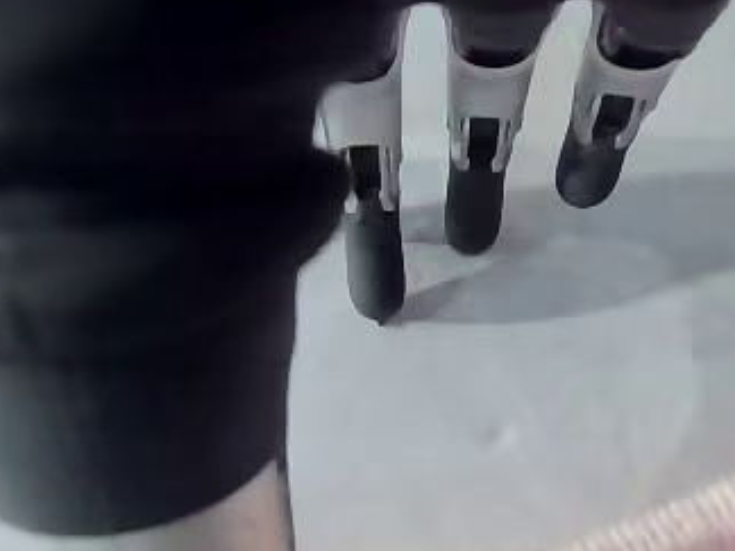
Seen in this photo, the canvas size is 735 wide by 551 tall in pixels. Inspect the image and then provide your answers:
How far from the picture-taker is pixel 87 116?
0.046 m

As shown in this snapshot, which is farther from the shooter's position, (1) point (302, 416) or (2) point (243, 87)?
(1) point (302, 416)

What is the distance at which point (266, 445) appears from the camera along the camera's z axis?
70 mm

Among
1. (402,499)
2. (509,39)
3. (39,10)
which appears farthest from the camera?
(402,499)

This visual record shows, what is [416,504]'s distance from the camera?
6.97 inches

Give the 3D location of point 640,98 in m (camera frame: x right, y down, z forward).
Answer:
(0.057, -0.036, 0.147)

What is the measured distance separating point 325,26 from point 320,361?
0.139 metres

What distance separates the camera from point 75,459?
0.192 ft

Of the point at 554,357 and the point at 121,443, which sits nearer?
the point at 121,443

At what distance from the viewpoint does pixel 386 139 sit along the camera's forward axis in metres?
0.159

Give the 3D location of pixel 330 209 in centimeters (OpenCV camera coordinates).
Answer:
(-0.3, -0.6, 6.5)

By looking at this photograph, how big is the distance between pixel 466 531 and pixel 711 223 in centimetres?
11.9

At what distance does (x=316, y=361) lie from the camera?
18.5 centimetres

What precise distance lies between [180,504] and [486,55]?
0.335ft

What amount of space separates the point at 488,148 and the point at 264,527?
122 millimetres

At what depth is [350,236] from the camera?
17.2 centimetres

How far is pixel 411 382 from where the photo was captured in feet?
0.610

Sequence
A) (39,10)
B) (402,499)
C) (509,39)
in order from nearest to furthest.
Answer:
1. (39,10)
2. (509,39)
3. (402,499)

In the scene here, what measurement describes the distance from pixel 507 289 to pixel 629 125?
0.057 metres

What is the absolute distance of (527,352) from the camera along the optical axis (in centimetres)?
19.2

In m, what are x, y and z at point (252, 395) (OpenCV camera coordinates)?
(-0.011, 0.012, 0.065)

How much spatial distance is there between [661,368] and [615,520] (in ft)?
0.151

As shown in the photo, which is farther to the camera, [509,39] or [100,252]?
[509,39]
